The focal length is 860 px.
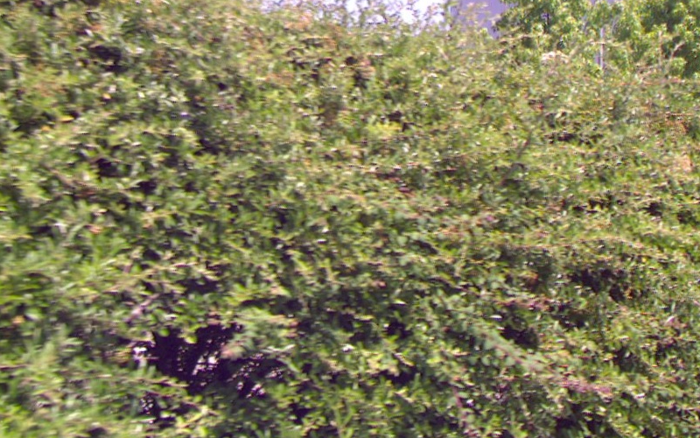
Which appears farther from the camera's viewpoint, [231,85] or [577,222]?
[577,222]

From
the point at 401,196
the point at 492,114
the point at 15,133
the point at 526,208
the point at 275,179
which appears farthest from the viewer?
the point at 492,114

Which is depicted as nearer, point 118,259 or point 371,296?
point 118,259

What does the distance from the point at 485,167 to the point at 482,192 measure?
0.24 ft

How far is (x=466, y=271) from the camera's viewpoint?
6.28ft

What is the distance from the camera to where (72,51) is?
1807mm

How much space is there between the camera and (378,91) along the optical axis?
7.14 ft

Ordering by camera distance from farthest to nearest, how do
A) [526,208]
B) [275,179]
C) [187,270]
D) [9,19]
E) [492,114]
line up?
[9,19], [492,114], [526,208], [275,179], [187,270]

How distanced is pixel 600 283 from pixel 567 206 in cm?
21

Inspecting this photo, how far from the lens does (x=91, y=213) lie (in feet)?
4.87

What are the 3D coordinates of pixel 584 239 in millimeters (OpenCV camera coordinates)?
(523, 45, 2019)

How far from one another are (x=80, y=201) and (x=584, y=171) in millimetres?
1373

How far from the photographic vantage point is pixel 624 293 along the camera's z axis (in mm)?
2236

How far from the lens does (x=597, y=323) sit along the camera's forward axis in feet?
6.87

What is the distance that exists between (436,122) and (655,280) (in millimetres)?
710

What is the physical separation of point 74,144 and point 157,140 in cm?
18

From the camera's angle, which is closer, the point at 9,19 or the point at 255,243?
the point at 255,243

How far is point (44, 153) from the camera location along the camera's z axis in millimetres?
1427

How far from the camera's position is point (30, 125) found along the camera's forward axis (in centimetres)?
143

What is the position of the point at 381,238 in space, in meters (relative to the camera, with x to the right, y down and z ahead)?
(0.07, 0.04, 1.90)

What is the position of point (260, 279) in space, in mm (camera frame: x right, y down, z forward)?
(-181, 115, 1711)

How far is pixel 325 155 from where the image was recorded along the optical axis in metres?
1.92

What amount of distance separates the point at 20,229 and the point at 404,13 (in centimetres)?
152
